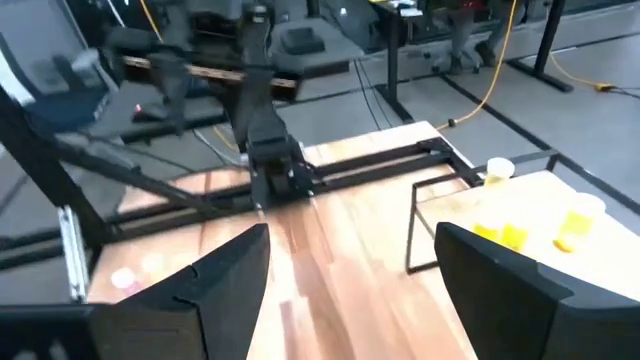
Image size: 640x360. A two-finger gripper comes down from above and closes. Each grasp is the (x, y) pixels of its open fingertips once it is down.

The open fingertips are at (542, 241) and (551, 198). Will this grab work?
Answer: No

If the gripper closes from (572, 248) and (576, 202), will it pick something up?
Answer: Yes

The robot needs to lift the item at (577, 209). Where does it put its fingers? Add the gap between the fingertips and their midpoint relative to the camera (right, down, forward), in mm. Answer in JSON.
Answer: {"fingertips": [[550, 214], [606, 236]], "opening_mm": 49, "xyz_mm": [253, 45, 325]}

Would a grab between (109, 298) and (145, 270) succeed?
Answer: Yes

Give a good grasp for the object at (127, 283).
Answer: [[115, 295], [141, 272]]

